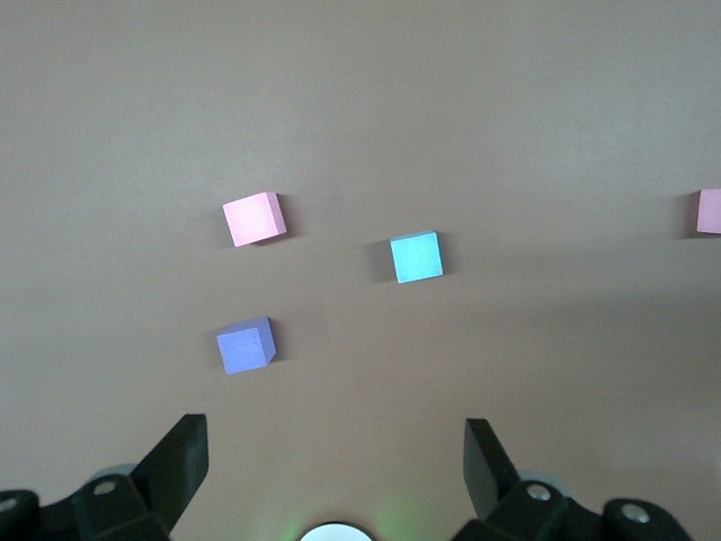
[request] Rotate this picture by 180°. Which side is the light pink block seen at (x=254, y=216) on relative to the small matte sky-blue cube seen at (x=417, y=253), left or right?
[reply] right
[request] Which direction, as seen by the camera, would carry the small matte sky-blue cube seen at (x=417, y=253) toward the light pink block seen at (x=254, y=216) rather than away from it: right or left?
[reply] left
